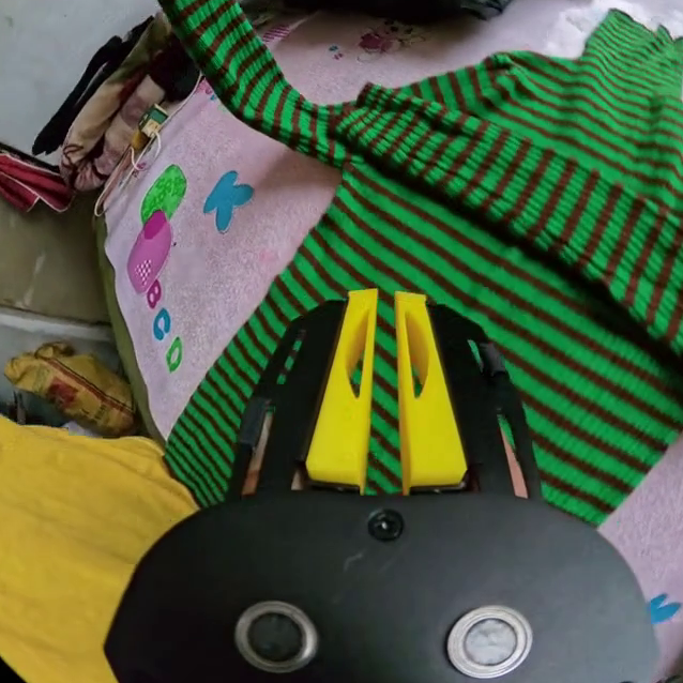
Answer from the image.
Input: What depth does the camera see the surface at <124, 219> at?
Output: Somewhere near 50.0 centimeters.
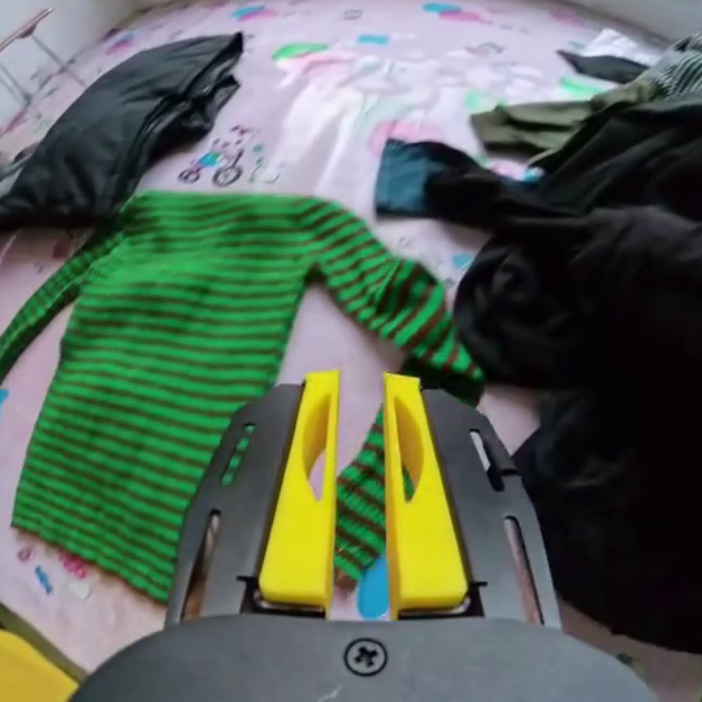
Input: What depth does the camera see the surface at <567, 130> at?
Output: Somewhere near 53.8 centimeters.
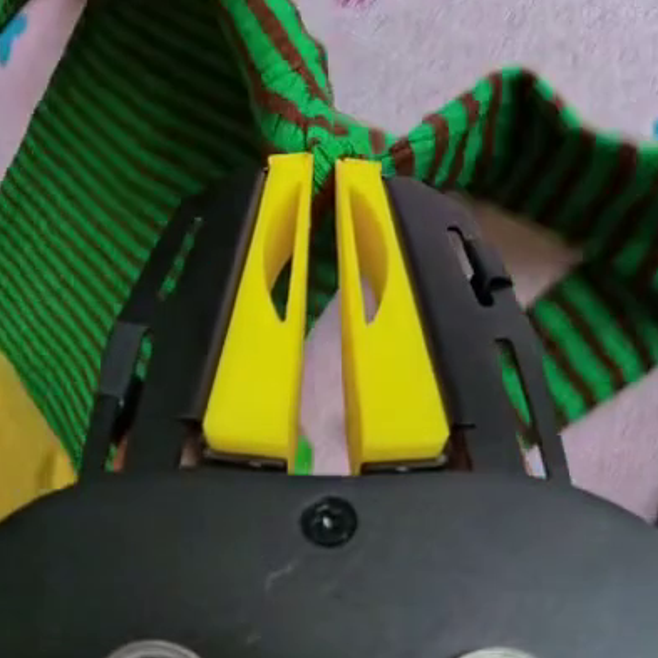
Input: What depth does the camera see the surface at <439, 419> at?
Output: Somewhere near 7.2 centimeters.
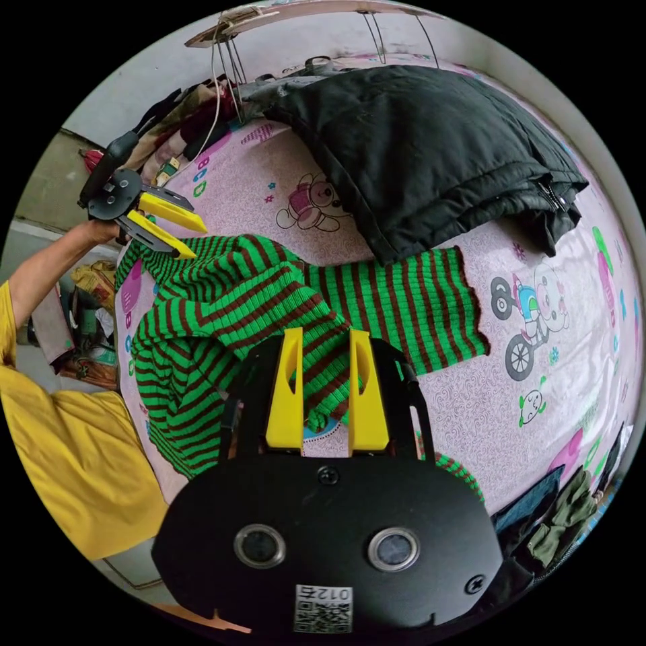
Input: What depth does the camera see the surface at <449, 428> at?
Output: Somewhere near 16.3 centimeters.
